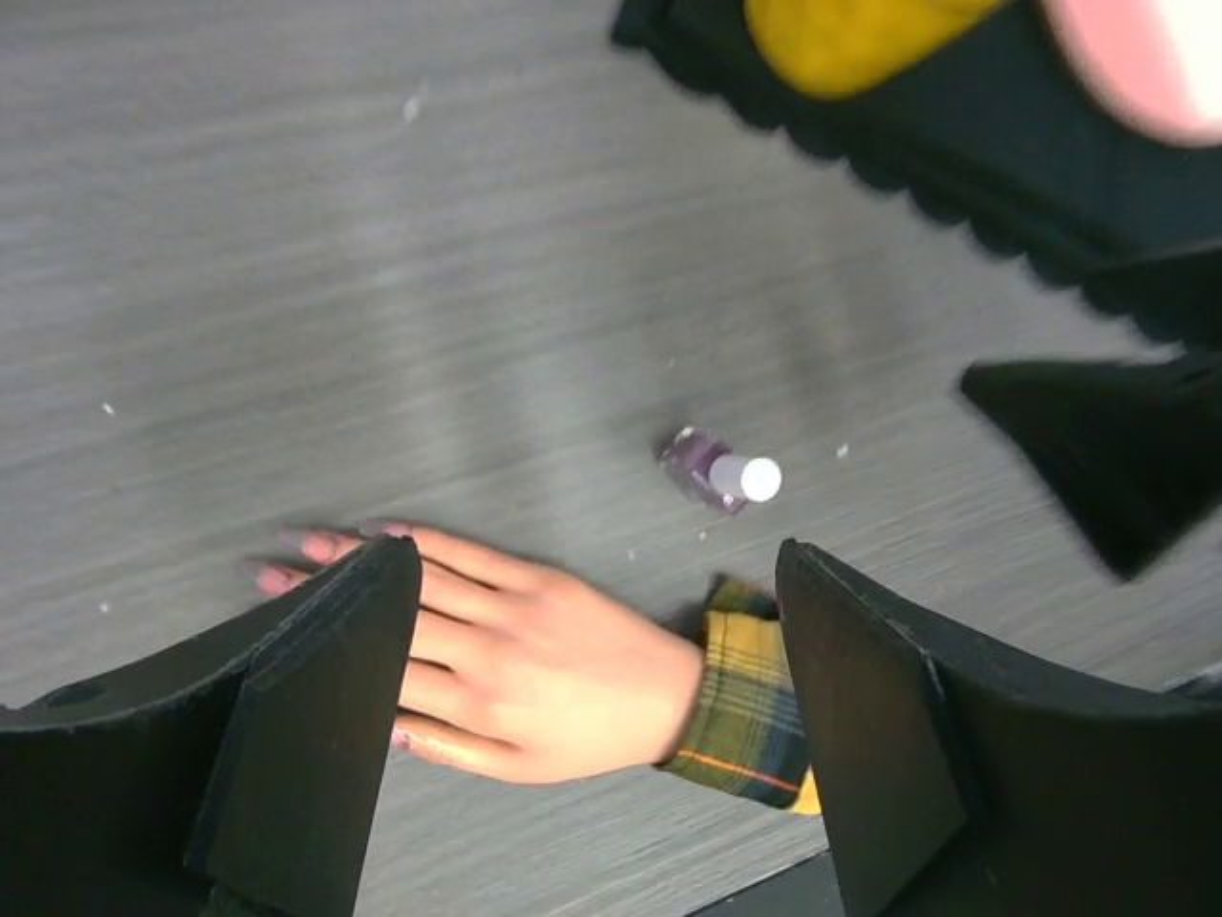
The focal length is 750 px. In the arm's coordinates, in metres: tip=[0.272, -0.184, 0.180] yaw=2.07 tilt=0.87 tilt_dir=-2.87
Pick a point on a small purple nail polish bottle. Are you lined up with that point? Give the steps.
Small purple nail polish bottle: pixel (711, 472)
Where the gripper would land, going straight down: (493, 493)
Gap right in the picture ≈ 0.080 m
Gap up in the picture ≈ 0.010 m
Picture right, in the arm's axes = (cos(yaw), sin(yaw)) = (cos(2.07), sin(2.07)) = (-0.479, 0.878)
Picture up, in the arm's axes = (-sin(yaw), cos(yaw)) = (-0.878, -0.479)
Move = gap right × picture right + gap up × picture up = 0.080 × (-0.479, 0.878) + 0.010 × (-0.878, -0.479) = (-0.047, 0.065) m
New position = tip + move = (0.272, -0.184) + (-0.047, 0.065) = (0.225, -0.119) m
Length of the move = √((-0.047)² + 0.065²) = 0.080 m
Lined up (within 0.02 m)? 0.080 ≥ 0.02, so no
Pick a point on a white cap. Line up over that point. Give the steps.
White cap: pixel (749, 478)
Where the gripper would land, going straight down: (493, 493)
Gap right in the picture ≈ 0.083 m
Gap up in the picture ≈ 0.008 m
Picture right, in the arm's axes = (cos(yaw), sin(yaw)) = (cos(2.07), sin(2.07)) = (-0.479, 0.878)
Picture up, in the arm's axes = (-sin(yaw), cos(yaw)) = (-0.878, -0.479)
Move = gap right × picture right + gap up × picture up = 0.083 × (-0.479, 0.878) + 0.008 × (-0.878, -0.479) = (-0.047, 0.069) m
New position = tip + move = (0.272, -0.184) + (-0.047, 0.069) = (0.225, -0.115) m
Length of the move = √((-0.047)² + 0.069²) = 0.083 m
Lined up to begin with (within 0.02 m)? 0.083 ≥ 0.02, so no
